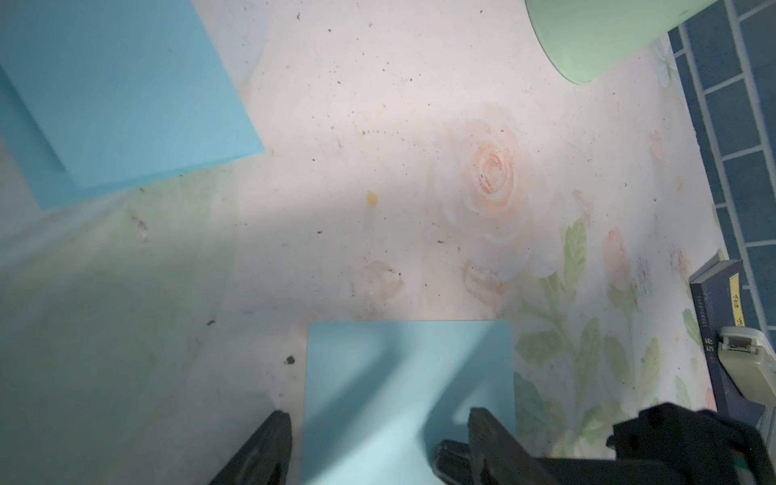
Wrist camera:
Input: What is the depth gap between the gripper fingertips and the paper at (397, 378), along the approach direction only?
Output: 21 mm.
